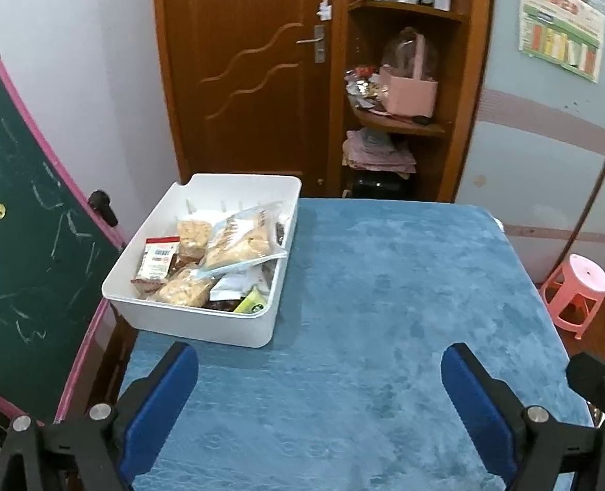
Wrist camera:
Operator: What's the distance to point (305, 69) from the camera position? A rough figure will do. Say it as you would aloud.
Robot: One hundred thirty-five centimetres
Operator: Which is the more distant of the white bin at (194, 312) and point (495, 159)?
Robot: Point (495, 159)
Operator: Please determine how far apart the white bin at (194, 312) and point (289, 244) are. A rough figure will do. Say it as you would aloud.
Robot: Twenty-one centimetres
Operator: Depth of point (289, 244) from the viewer? A rough figure will do. Say it as you would aloud.
Robot: Fifty-two centimetres
Operator: What's the depth to point (551, 99)? A rough figure will do. Say it as you would aloud.
Robot: Seventy-five centimetres
Operator: Give me the depth of point (152, 224). A rough figure will do. Say it as you would aloud.
Robot: Fifty centimetres
Operator: What's the spatial distance between point (495, 159) and point (351, 396)? A rough figure will do. Say it as you would aloud.
Robot: Ninety-eight centimetres
Operator: How far apart are point (551, 99) and point (146, 41) in real space, point to point? A rough figure will do. Say it as you would aloud.
Robot: One hundred sixty-eight centimetres
